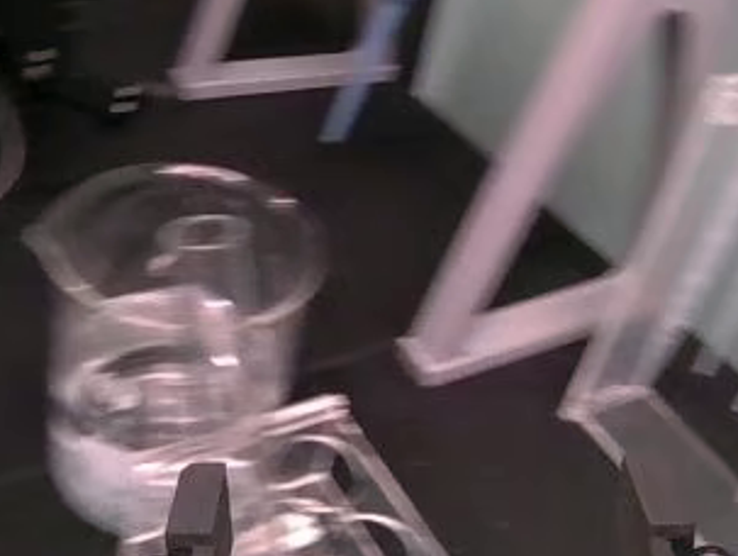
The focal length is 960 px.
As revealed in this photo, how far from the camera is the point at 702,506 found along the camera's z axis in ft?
1.459

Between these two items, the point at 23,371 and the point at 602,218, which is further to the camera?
the point at 602,218

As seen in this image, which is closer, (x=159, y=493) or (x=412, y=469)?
(x=159, y=493)

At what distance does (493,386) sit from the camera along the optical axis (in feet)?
1.592

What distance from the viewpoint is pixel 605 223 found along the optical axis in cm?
98.3

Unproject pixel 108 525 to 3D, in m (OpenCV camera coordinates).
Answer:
(-0.099, 0.094, 0.372)

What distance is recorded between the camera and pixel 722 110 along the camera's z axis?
367 mm

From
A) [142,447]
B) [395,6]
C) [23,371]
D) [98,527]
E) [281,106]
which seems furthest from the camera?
[281,106]

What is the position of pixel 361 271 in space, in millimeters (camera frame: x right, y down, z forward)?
(-4, -4, 540)

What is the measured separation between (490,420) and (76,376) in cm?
21.1

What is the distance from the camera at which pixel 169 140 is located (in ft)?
1.949

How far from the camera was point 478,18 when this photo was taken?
1.053 meters

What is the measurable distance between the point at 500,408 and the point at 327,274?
4.86 inches

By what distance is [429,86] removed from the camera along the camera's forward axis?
1151 millimetres

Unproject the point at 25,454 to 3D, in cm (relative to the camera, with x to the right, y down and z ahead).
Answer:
(-14.0, 7.2, 39.4)

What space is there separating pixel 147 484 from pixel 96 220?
97 millimetres

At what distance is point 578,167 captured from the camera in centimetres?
99.2

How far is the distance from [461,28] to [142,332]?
854 mm

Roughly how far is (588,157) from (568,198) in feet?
0.187

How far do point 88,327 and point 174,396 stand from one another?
38 mm

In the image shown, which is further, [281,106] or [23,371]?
[281,106]

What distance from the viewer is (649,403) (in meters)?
0.486

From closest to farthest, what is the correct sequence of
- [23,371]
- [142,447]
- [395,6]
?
[142,447], [23,371], [395,6]
